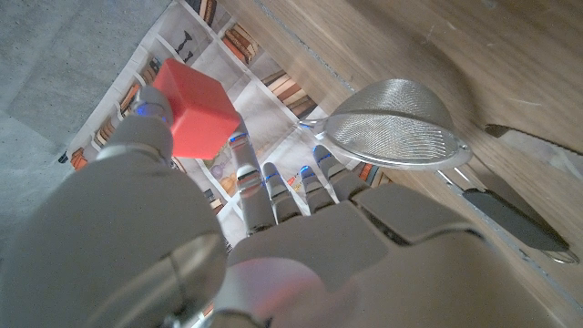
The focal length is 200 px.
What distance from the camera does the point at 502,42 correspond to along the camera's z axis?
4.46 inches

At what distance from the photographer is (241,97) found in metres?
0.656

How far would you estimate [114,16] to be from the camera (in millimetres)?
673

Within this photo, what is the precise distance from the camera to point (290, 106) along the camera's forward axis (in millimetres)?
622

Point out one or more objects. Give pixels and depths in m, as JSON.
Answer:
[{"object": "metal sieve", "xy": [394, 124], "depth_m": 0.218}, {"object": "dark knife", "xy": [511, 212], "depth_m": 0.189}]

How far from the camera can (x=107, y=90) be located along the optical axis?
811 millimetres

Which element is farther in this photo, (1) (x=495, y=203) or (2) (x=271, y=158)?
(2) (x=271, y=158)

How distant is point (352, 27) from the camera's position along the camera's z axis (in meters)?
0.209

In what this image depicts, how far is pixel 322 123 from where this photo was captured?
20.1cm

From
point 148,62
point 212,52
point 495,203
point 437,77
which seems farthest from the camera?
point 148,62

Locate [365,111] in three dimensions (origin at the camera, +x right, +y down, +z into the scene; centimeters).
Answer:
(6.0, -4.0, 15.4)

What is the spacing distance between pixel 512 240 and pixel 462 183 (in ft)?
0.309

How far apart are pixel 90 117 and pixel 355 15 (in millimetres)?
1073

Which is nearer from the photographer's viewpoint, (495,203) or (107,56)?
(495,203)

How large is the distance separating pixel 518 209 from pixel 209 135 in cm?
29.2

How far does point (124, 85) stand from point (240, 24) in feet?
1.720

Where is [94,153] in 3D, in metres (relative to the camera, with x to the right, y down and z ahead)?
(-0.761, -0.055, 0.805)

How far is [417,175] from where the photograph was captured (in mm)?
364
